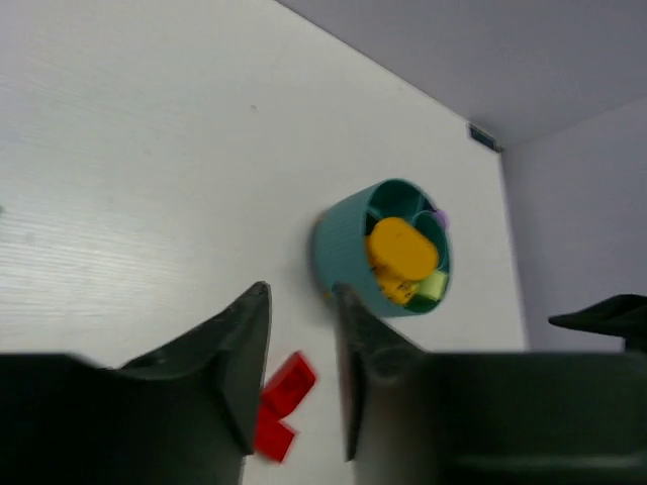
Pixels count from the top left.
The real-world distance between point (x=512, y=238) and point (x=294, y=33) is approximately 571 millimeters.
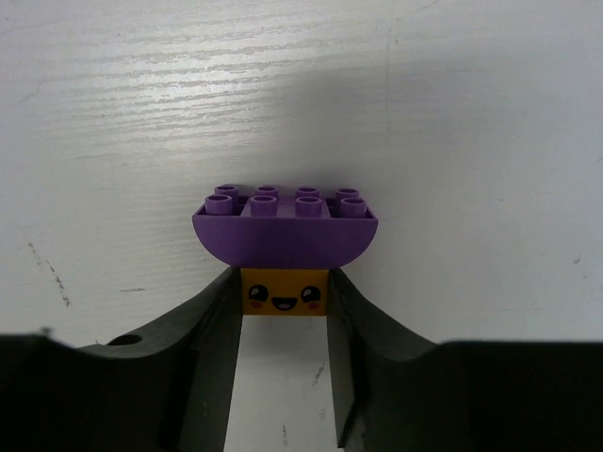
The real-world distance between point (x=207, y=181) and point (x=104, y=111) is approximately 47 millimeters.
